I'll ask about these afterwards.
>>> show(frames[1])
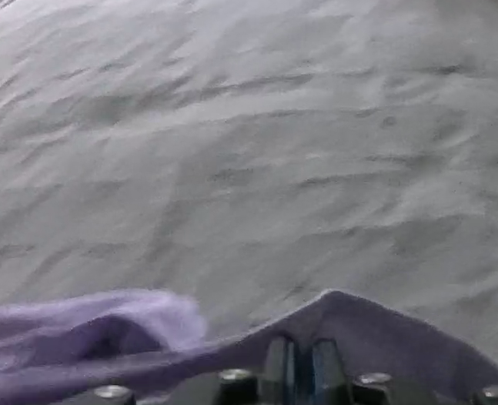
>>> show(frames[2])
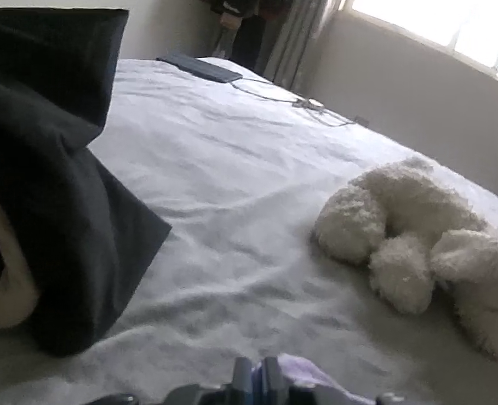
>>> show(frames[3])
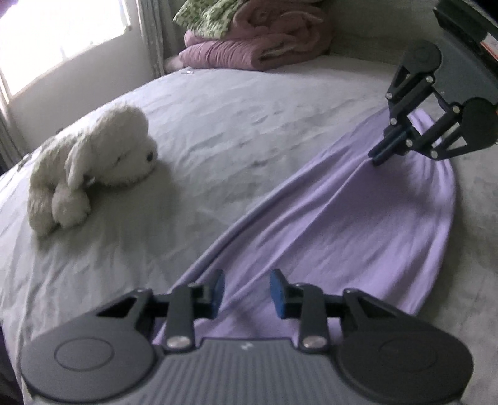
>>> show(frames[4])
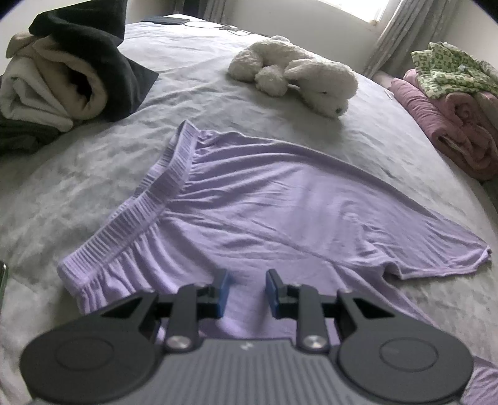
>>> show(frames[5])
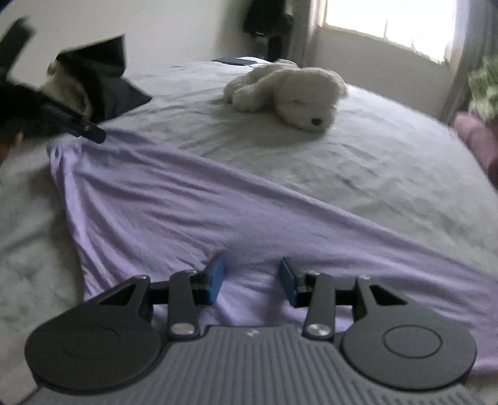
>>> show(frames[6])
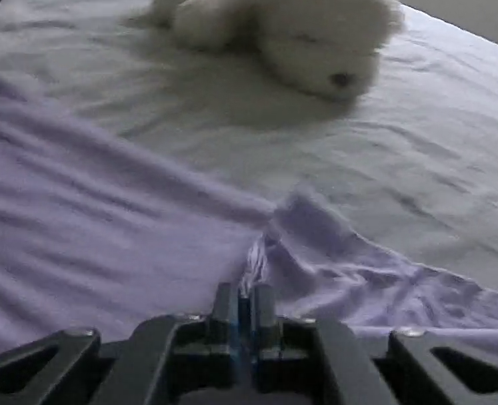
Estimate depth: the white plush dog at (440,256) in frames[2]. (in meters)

About 0.354 m

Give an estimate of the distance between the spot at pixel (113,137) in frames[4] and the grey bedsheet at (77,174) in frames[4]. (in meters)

About 0.067 m

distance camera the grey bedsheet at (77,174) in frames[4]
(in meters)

About 0.186 m

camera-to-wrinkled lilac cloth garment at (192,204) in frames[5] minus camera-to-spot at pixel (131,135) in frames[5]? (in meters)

About -0.083 m

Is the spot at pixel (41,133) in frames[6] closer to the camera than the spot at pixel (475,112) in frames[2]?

Yes

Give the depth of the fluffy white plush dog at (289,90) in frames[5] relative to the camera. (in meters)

About 0.373 m

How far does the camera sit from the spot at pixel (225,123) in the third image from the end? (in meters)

About 0.300 m

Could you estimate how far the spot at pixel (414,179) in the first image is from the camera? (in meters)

About 0.338 m

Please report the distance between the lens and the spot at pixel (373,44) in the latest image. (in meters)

About 0.422 m

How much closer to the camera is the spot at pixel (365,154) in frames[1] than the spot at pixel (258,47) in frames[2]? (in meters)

1.967 m

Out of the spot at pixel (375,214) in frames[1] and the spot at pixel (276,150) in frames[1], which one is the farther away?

The spot at pixel (276,150) in frames[1]

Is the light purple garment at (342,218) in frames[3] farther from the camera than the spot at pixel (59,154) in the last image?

No

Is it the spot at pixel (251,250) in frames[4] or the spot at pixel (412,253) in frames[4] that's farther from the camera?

The spot at pixel (412,253) in frames[4]

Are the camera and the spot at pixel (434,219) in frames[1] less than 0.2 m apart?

No

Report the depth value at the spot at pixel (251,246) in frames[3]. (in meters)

About 0.205 m

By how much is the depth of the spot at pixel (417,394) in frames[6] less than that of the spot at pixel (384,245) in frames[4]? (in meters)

0.168 m

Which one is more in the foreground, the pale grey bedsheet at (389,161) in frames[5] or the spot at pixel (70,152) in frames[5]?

The spot at pixel (70,152) in frames[5]

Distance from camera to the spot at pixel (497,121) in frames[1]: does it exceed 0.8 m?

No

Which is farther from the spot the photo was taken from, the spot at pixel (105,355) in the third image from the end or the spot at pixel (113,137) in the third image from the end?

The spot at pixel (113,137) in the third image from the end

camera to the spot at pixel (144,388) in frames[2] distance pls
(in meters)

About 0.197 m

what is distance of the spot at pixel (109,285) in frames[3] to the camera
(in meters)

About 0.201 m

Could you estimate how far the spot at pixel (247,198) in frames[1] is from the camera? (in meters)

About 0.341 m

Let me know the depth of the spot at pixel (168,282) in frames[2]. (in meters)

About 0.284 m

